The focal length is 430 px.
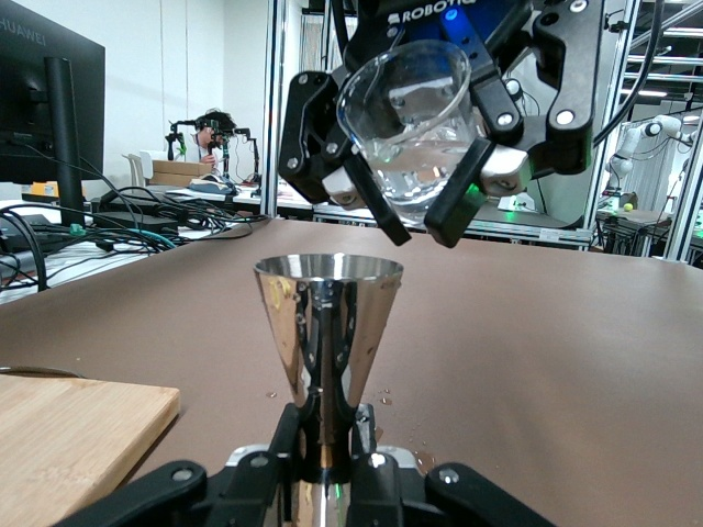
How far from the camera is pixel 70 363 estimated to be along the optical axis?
36.4 cm

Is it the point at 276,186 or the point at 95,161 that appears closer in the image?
the point at 95,161

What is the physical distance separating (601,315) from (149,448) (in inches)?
24.15

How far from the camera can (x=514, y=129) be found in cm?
18.2

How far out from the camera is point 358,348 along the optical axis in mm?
119

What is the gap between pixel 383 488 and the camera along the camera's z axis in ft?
0.34

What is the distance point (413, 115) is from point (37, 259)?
1.866 feet

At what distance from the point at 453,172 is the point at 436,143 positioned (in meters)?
0.01

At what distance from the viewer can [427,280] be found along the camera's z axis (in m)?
0.75

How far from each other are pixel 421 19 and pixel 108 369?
35.7 cm

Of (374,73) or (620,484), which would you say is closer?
(374,73)

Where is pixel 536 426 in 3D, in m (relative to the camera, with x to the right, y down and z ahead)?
(0.142, 0.124, 0.331)

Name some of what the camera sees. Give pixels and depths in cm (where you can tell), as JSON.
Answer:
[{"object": "glass", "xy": [415, 127]}, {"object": "steel jigger", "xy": [326, 329], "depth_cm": 11.4}]

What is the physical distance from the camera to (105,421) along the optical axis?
0.870 ft

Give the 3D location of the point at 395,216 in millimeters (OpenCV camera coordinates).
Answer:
(21, -26, 217)

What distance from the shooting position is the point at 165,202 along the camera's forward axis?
41.80 inches

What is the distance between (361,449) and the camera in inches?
5.02

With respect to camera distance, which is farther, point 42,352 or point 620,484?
point 42,352
